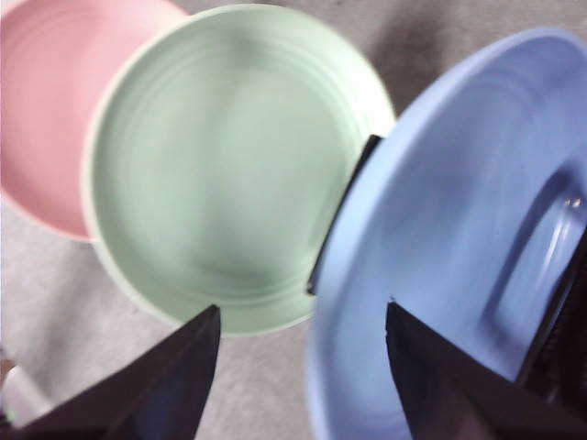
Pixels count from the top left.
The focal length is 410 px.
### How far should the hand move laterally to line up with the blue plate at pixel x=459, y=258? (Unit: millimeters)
Right: 77 millimeters.

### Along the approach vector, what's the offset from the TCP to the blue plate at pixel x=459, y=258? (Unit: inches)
~3.1 inches.

